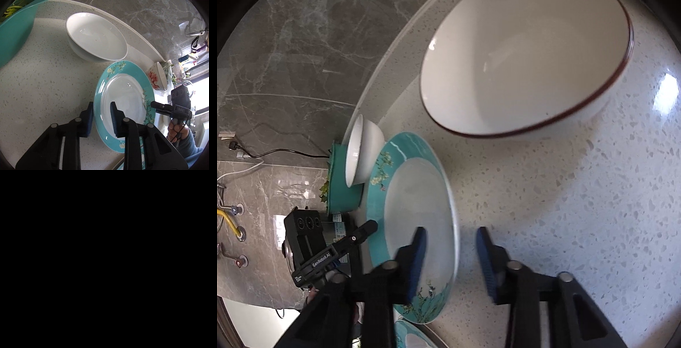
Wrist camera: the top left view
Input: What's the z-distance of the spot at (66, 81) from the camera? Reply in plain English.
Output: 12.6 centimetres, roughly.
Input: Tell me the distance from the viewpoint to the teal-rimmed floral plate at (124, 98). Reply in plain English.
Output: The depth is 19.1 centimetres.
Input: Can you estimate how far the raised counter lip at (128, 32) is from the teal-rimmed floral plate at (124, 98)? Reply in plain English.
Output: It comes to 22.2 centimetres.
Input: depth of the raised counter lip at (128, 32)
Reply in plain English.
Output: Estimated at 22.9 centimetres.
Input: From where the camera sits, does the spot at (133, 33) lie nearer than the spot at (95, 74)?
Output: No
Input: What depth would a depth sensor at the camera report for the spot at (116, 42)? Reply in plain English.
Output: Around 16.2 centimetres.
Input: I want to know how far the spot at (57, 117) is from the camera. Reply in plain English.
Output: Around 10.1 centimetres.
